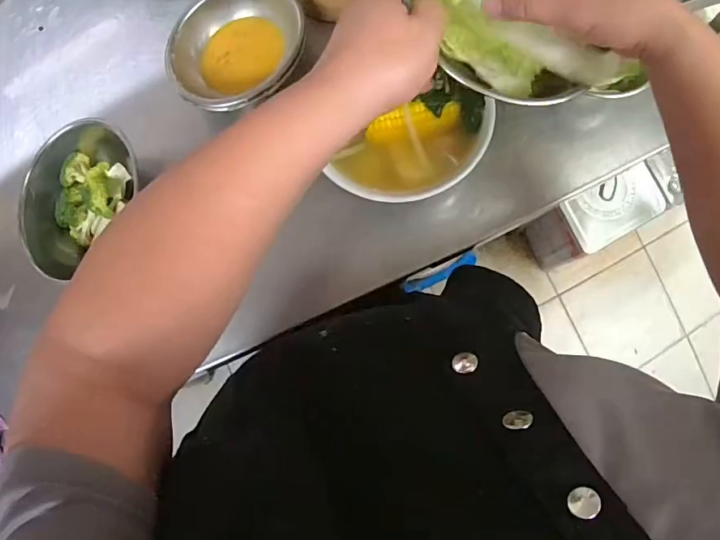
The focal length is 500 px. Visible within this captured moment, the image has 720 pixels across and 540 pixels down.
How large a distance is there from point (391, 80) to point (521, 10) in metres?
0.098

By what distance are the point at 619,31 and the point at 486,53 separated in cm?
12.4

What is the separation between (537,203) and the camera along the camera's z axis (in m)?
0.501

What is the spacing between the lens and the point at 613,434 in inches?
7.90

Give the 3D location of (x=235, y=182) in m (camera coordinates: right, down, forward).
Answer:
(-0.066, -0.043, 0.254)

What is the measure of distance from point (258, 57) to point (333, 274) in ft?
0.834

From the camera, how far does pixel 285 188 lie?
27.7cm

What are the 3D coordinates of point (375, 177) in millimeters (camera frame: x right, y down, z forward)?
(13, -81, 434)

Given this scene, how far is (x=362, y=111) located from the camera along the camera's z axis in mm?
280

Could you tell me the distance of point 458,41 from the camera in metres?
0.355

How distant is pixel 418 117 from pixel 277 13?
207 millimetres

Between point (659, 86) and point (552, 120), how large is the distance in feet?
0.750

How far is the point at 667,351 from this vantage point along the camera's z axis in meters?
1.158

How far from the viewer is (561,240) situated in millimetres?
1147

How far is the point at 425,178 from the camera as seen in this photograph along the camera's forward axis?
1.413 feet

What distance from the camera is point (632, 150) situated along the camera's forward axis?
0.492 m

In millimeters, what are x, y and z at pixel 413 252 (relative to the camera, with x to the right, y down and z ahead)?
(54, -17, 507)
